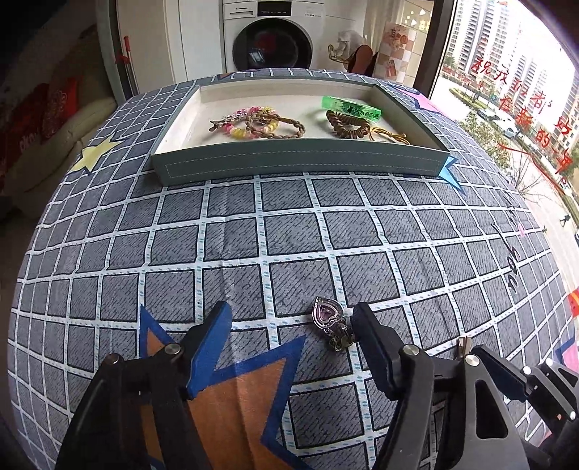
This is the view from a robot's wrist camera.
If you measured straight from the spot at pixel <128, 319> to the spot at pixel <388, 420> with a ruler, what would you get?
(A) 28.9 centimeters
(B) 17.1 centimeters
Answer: B
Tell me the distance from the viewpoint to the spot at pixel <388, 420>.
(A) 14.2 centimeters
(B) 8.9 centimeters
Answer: B
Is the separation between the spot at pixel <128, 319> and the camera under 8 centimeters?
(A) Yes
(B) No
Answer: B
